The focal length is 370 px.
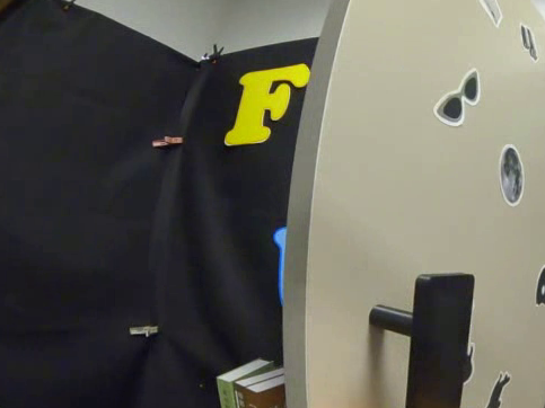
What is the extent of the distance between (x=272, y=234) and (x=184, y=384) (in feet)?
2.072

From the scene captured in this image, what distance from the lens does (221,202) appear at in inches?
42.43

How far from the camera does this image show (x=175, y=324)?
1.099 m

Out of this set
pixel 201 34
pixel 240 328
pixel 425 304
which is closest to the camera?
pixel 425 304

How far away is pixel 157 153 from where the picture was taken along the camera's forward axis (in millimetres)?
1167

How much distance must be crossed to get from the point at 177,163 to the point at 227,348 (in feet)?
2.179

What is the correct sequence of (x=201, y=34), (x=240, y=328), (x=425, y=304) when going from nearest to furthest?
(x=425, y=304), (x=240, y=328), (x=201, y=34)

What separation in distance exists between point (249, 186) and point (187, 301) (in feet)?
1.422

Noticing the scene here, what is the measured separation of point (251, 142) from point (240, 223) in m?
0.257

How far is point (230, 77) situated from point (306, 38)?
28.1cm

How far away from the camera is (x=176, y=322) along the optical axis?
3.599 ft

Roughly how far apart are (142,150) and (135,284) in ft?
1.473

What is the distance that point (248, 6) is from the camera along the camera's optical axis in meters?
1.369

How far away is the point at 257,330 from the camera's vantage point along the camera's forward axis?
94.3 centimetres

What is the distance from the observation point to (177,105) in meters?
1.231

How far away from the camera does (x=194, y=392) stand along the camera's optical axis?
1034 mm

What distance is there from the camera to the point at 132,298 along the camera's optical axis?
1.041m

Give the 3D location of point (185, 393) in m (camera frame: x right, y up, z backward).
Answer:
(-0.343, -0.649, -1.034)

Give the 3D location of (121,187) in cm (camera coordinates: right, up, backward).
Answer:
(-46.8, 7.1, -105.2)

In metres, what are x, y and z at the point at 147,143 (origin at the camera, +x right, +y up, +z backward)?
(-0.419, 0.224, -1.133)

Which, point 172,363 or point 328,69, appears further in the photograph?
point 172,363

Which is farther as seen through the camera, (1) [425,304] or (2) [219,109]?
(2) [219,109]

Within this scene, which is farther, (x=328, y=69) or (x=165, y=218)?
(x=165, y=218)
